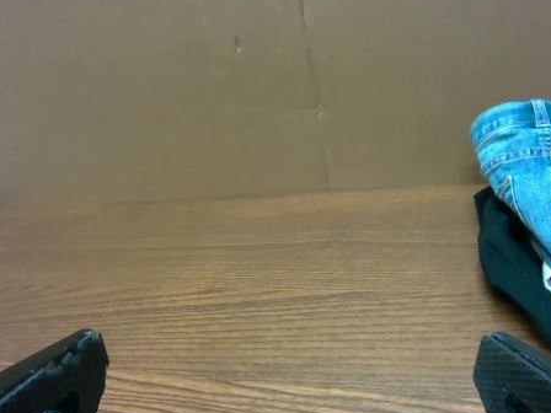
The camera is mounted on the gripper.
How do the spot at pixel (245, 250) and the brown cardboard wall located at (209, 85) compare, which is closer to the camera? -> The spot at pixel (245, 250).
